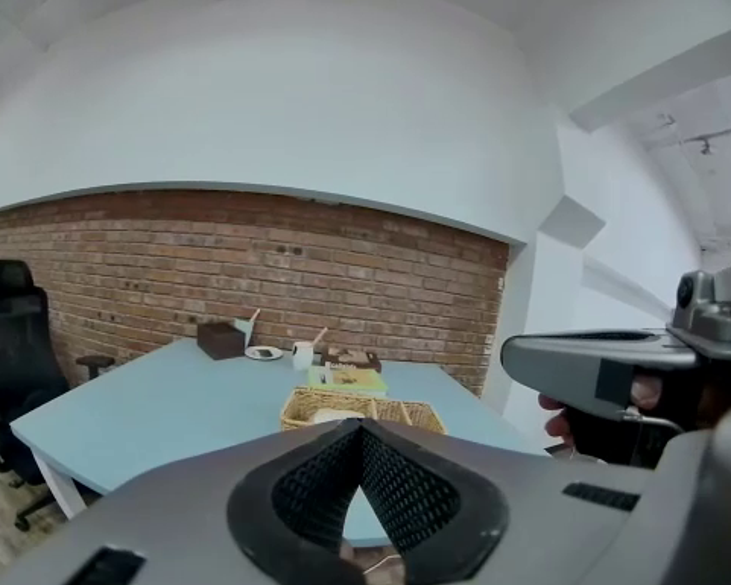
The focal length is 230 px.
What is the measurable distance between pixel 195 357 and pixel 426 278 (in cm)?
103.4

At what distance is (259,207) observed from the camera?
929 mm

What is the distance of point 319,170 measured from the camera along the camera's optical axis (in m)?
0.833

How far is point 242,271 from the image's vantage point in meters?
0.932

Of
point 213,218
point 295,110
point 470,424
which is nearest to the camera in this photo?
point 470,424

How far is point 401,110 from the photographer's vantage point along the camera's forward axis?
2.835 feet

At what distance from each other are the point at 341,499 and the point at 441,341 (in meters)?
1.105

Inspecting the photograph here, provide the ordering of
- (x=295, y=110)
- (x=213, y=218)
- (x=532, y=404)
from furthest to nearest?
(x=532, y=404) → (x=213, y=218) → (x=295, y=110)

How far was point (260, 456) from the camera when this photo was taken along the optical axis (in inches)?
2.76

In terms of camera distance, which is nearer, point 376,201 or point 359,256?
point 376,201

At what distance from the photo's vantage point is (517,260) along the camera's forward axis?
3.534ft

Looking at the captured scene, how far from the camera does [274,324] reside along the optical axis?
3.175ft

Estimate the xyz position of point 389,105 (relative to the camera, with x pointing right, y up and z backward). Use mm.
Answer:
(110, 819, -854)

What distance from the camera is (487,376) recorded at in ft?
3.812

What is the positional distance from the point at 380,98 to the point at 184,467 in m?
1.219

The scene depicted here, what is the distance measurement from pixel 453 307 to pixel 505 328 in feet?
1.038

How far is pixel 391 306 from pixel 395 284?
10.1cm

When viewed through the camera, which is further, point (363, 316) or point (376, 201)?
point (363, 316)

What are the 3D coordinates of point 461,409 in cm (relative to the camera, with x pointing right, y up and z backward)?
(30.6, -36.8, -64.6)

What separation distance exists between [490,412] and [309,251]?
36.33 inches

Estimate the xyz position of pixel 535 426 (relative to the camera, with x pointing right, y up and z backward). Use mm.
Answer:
(986, -754, -1024)

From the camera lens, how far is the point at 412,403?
19.01 inches
